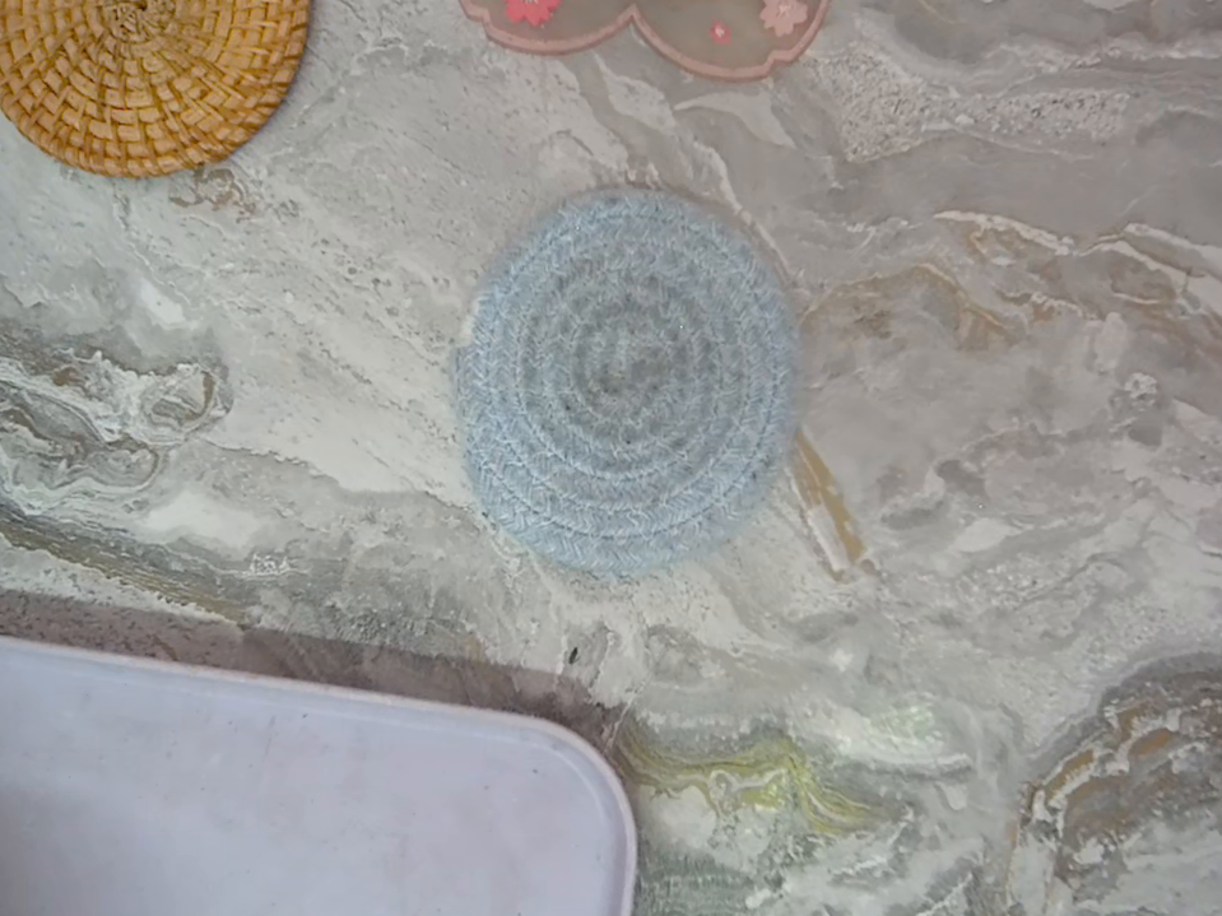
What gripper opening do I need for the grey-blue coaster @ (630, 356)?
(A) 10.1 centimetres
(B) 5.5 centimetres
(A)
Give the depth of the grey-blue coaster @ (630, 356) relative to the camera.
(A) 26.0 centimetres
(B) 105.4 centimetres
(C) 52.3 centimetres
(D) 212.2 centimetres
(A)
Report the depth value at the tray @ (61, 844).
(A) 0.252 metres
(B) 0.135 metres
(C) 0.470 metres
(A)
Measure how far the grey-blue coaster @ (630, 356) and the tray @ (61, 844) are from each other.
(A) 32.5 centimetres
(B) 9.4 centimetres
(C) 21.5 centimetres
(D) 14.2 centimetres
(C)
